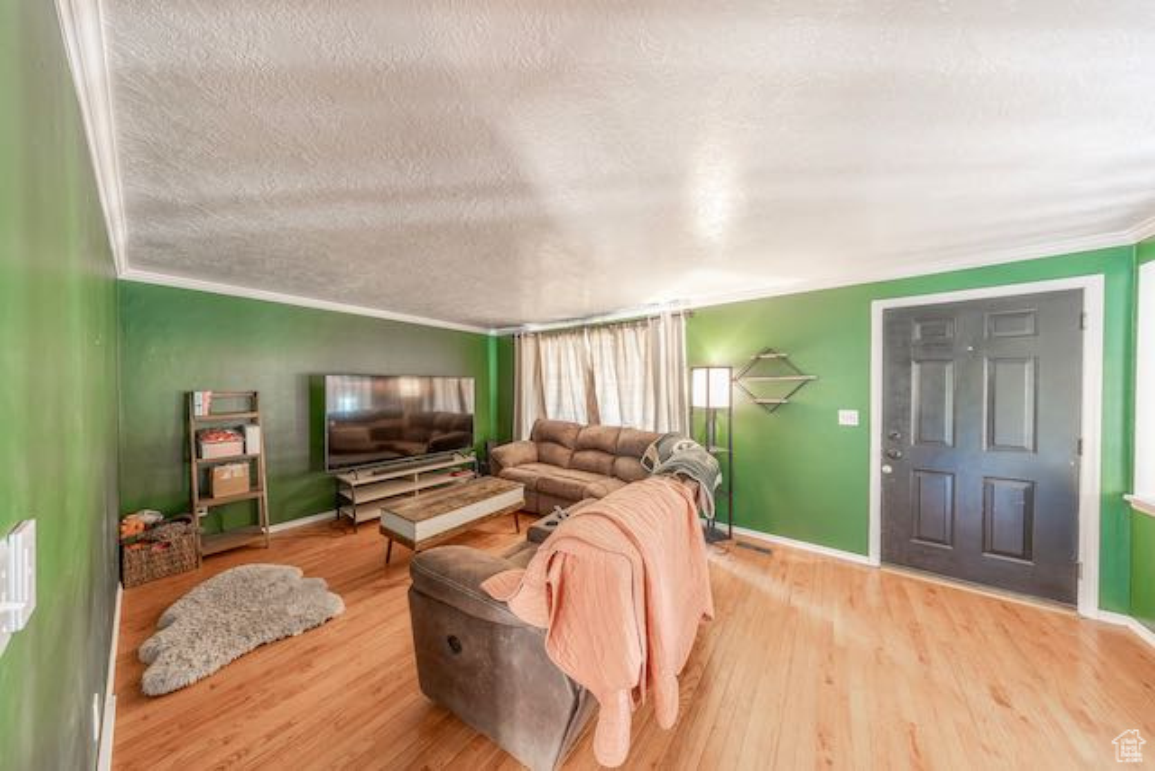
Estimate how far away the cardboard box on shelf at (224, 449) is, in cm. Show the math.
Opposite edges: (200, 450), (243, 449)
Actual size ≈ 35.6 cm
Size in the image = √((243 − 200)² + (450 − 449)²) = 43 px
Focal length ≈ 390 px
Distance = focal length × actual size ÷ size in the image = 390 × 35.6 ÷ 43 = 322.9 cm
